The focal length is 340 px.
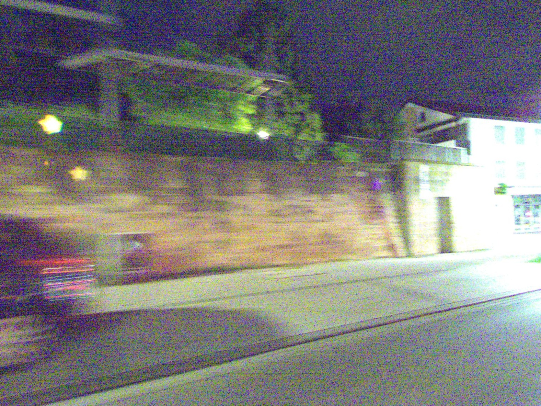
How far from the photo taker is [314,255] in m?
9.93

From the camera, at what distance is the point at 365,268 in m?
8.80

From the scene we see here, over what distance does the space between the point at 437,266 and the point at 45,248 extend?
9071 millimetres

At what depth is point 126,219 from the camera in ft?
24.3

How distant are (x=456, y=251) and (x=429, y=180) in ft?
9.56

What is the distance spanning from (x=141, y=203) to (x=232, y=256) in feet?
8.23

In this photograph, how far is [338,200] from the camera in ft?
34.9

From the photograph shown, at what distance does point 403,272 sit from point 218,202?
4.94 m

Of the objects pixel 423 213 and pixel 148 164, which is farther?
pixel 423 213

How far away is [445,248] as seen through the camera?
1360 centimetres

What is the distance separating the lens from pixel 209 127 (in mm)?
11046

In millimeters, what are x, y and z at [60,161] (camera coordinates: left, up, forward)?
(4243, 802, 6924)

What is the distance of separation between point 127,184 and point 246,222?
3.02m

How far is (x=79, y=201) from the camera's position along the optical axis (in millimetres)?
7008

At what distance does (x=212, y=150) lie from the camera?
33.9 feet

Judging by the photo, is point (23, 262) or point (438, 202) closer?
point (23, 262)

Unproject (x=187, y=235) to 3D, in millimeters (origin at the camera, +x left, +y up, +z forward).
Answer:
(1975, -735, 8102)

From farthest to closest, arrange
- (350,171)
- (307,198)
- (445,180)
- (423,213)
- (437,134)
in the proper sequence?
1. (437,134)
2. (445,180)
3. (423,213)
4. (350,171)
5. (307,198)

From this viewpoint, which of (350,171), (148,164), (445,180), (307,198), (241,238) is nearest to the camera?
(148,164)

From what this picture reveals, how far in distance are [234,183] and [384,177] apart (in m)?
5.83

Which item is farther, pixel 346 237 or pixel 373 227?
pixel 373 227

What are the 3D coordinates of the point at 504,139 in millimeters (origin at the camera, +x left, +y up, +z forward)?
(-20491, 5338, 29260)

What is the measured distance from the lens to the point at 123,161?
7.52m
